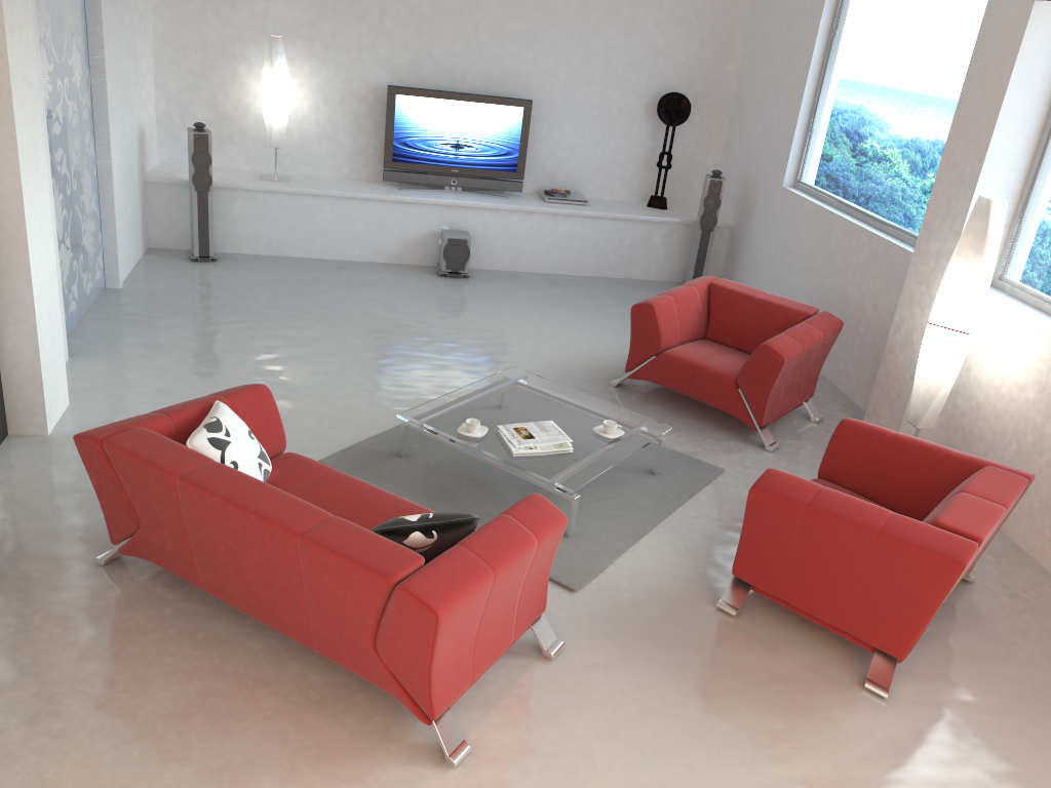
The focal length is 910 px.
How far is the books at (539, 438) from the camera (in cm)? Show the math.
Edges: (503, 442), (568, 435)
Actual size ≈ 35.3 cm
Apparent size = √((568 - 503)² + (442 - 435)²) = 65 px
Depth = focal length · actual size / apparent size = 910 · 35.3 / 65 = 494.2 cm
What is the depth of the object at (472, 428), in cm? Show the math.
Edges: (457, 428), (488, 429)
Actual size ≈ 17.0 cm
Apparent size = √((488 - 457)² + (429 - 428)²) = 31 px
Depth = focal length · actual size / apparent size = 910 · 17.0 / 31 = 499.0 cm
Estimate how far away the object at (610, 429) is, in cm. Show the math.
Edges: (593, 429), (624, 429)
Actual size ≈ 17.3 cm
Apparent size = 624 - 593 = 31 px
Depth = focal length · actual size / apparent size = 910 · 17.3 / 31 = 507.8 cm
